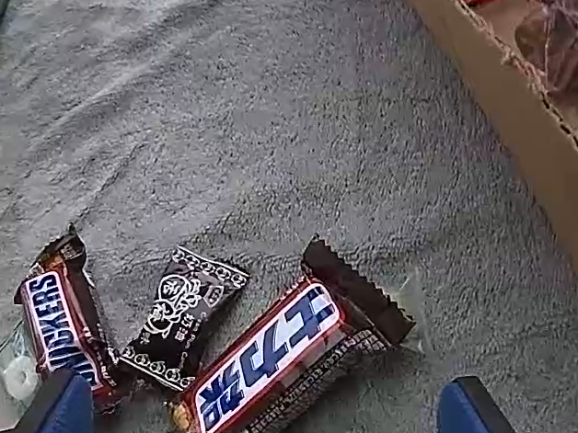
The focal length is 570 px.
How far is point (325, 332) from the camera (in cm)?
15.3
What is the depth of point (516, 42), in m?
0.168
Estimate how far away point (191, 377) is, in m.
0.181
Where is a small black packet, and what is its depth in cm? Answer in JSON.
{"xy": [198, 285], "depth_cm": 19.0}
